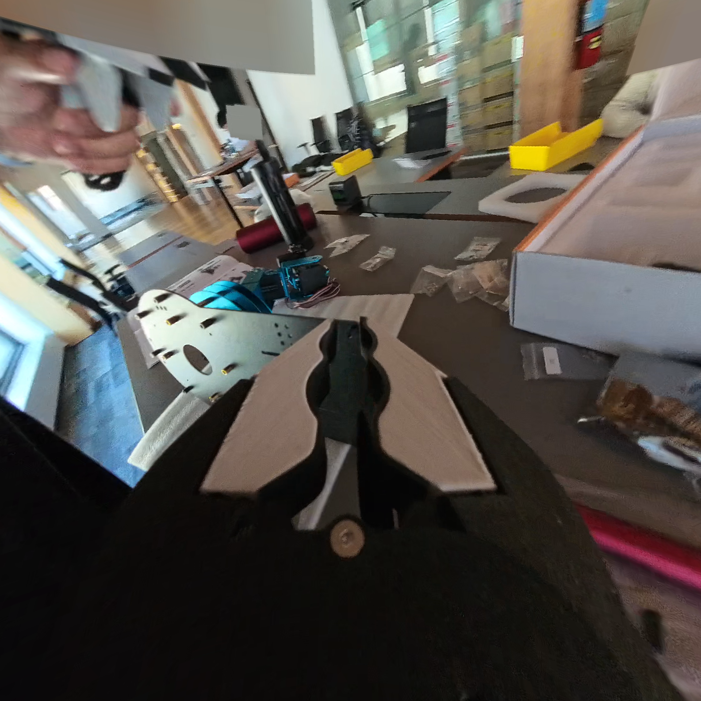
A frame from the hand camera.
- Kindly provide the distance between the orange-sided box near column 592, row 288 and the plate near column 212, row 341. Report lengths in centimeters. Answer in JSON.
- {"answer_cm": 31.8}
- What is the distance between the camera and the plate near column 212, row 341, in centimeters? Answer in JSON.
- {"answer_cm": 27.5}
- Please estimate how far the blue motor assembly near column 288, row 282 lies from the foam sheet near column 371, row 307. Report lengths in centimeters. Answer in JSON.
- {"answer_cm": 14.7}
